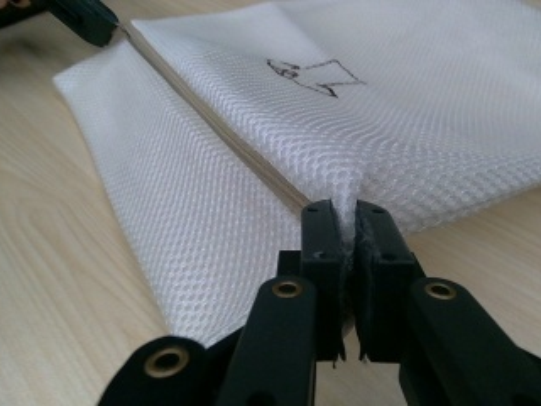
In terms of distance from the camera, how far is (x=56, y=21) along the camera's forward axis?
38.0 centimetres

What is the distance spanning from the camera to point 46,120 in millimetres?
278

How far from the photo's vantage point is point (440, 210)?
133 mm

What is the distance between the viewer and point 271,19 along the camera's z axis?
31.0 cm

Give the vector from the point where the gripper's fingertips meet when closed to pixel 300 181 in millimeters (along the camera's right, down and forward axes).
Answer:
(-8, -14, 26)

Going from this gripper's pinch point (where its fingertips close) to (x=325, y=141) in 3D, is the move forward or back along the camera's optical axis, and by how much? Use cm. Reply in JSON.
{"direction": "forward", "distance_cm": 3.4}

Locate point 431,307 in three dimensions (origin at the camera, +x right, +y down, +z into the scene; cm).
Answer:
(2.8, 1.8, 6.2)

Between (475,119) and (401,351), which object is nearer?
(401,351)

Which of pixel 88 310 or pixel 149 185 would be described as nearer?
pixel 88 310

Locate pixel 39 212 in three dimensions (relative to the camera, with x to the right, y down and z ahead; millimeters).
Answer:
(-131, 5, 223)

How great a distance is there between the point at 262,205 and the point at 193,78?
93 mm

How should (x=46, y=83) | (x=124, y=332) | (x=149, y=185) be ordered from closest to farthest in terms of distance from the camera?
(x=124, y=332) → (x=149, y=185) → (x=46, y=83)

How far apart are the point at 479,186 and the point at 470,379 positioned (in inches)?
4.46

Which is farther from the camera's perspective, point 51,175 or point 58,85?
point 58,85

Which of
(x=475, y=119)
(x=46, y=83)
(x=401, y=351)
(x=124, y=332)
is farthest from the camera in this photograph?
(x=46, y=83)

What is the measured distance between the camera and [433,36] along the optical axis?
0.937ft

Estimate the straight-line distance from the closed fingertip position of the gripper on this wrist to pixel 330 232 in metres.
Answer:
0.03

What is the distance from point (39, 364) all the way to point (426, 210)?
6.83 inches

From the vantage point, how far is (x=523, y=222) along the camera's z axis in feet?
0.56

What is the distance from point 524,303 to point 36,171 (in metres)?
0.28

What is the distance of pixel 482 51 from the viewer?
0.27 meters

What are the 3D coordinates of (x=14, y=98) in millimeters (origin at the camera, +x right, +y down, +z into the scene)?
(-195, -80, 300)

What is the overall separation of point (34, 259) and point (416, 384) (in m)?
0.20

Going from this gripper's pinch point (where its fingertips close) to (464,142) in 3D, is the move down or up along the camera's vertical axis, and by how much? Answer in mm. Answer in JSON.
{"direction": "up", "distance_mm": 42}

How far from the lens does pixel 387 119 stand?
223mm

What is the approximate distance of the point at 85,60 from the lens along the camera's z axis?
30.1cm

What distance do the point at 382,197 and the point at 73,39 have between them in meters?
0.35
